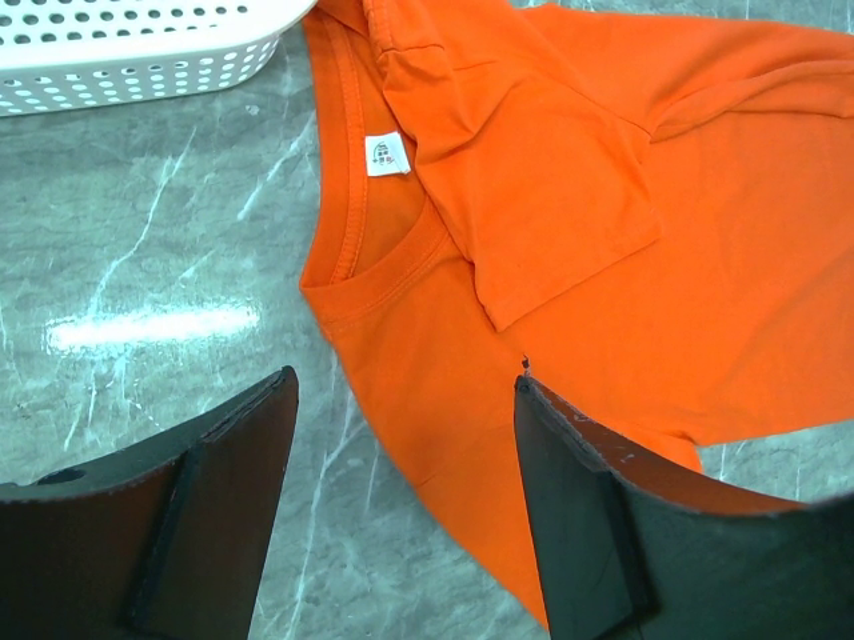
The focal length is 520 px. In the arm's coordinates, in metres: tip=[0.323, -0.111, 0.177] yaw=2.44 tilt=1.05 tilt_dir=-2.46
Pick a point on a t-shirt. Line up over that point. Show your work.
T-shirt: pixel (621, 212)
Spot straight below the gripper: (330, 389)
Error right in the picture ≈ 0.198 m
Error up in the picture ≈ 0.127 m
Picture right, in the arm's axes = (cos(yaw), sin(yaw)) = (cos(2.44), sin(2.44)) = (-0.764, 0.645)
Picture up, in the arm's axes = (-sin(yaw), cos(yaw)) = (-0.645, -0.764)
Move = error right * picture right + error up * picture up = 0.198 * (-0.764, 0.645) + 0.127 * (-0.645, -0.764) = (-0.233, 0.031) m
New position = tip + move = (0.323, -0.111) + (-0.233, 0.031) = (0.090, -0.080) m
Length of the move = sqrt((-0.233)^2 + 0.031^2) = 0.235 m
Already lined up (within 0.02 m)? 0.235 >= 0.02, so no
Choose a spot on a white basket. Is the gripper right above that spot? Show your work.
White basket: pixel (72, 54)
Spot straight below the gripper: (330, 389)
Error right in the picture ≈ -0.117 m
Error up in the picture ≈ 0.129 m
Picture right, in the arm's axes = (cos(yaw), sin(yaw)) = (cos(2.44), sin(2.44)) = (-0.764, 0.645)
Picture up, in the arm's axes = (-sin(yaw), cos(yaw)) = (-0.645, -0.764)
Move = error right * picture right + error up * picture up = -0.117 * (-0.764, 0.645) + 0.129 * (-0.645, -0.764) = (0.006, -0.174) m
New position = tip + move = (0.323, -0.111) + (0.006, -0.174) = (0.329, -0.285) m
Length of the move = sqrt(0.006^2 + (-0.174)^2) = 0.174 m
Lined up (within 0.02 m)? 0.174 >= 0.02, so no
